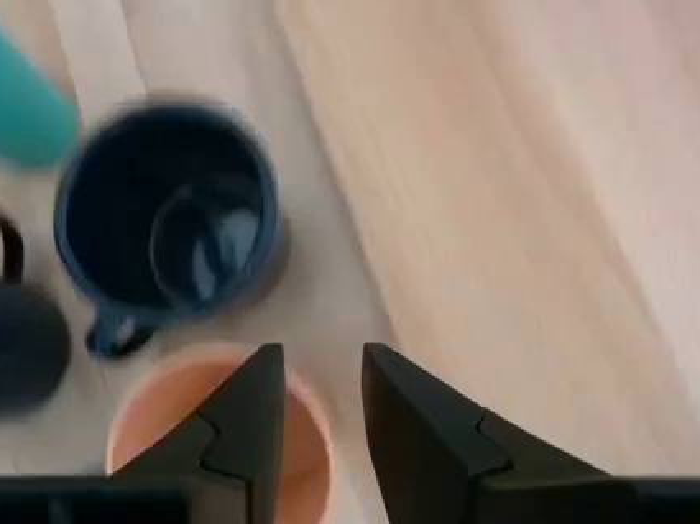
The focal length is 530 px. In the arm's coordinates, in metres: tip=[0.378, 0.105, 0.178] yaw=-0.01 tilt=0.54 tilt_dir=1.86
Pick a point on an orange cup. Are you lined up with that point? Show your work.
Orange cup: pixel (198, 368)
Going straight down, the gripper lands at: (358, 359)
Gap right in the image ~ -0.051 m
Gap up in the image ~ -0.003 m
Image right, in the arm's axes = (cos(yaw), sin(yaw)) = (cos(-0.01), sin(-0.01)) = (1.000, -0.010)
Image up, in the arm's axes = (-sin(yaw), cos(yaw)) = (0.010, 1.000)
Move = gap right * image right + gap up * image up = -0.051 * (1.000, -0.010) + (-0.003) * (0.010, 1.000) = (-0.051, -0.002) m
Goal = tip + move = (0.378, 0.105) + (-0.051, -0.002) = (0.327, 0.103) m
Distance to move = sqrt((-0.051)**2 + (-0.002)**2) = 0.051 m
Lined up (within 0.02 m)? 0.051 >= 0.02, so no
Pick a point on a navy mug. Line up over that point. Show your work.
Navy mug: pixel (170, 222)
Going straight down, the gripper lands at: (358, 359)
Gap right in the image ~ -0.112 m
Gap up in the image ~ 0.081 m
Image right, in the arm's axes = (cos(yaw), sin(yaw)) = (cos(-0.01), sin(-0.01)) = (1.000, -0.010)
Image up, in the arm's axes = (-sin(yaw), cos(yaw)) = (0.010, 1.000)
Move = gap right * image right + gap up * image up = -0.112 * (1.000, -0.010) + 0.081 * (0.010, 1.000) = (-0.111, 0.082) m
Goal = tip + move = (0.378, 0.105) + (-0.111, 0.082) = (0.267, 0.187) m
Distance to move = sqrt((-0.111)**2 + 0.082**2) = 0.138 m
Lined up to begin with (within 0.02 m)? 0.138 >= 0.02, so no
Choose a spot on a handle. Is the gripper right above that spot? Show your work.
Handle: pixel (117, 335)
Going straight down, the gripper lands at: (358, 359)
Gap right in the image ~ -0.112 m
Gap up in the image ~ 0.011 m
Image right, in the arm's axes = (cos(yaw), sin(yaw)) = (cos(-0.01), sin(-0.01)) = (1.000, -0.010)
Image up, in the arm's axes = (-sin(yaw), cos(yaw)) = (0.010, 1.000)
Move = gap right * image right + gap up * image up = -0.112 * (1.000, -0.010) + 0.011 * (0.010, 1.000) = (-0.112, 0.012) m
Goal = tip + move = (0.378, 0.105) + (-0.112, 0.012) = (0.266, 0.117) m
Distance to move = sqrt((-0.112)**2 + 0.012**2) = 0.113 m
Lined up (within 0.02 m)? 0.113 >= 0.02, so no
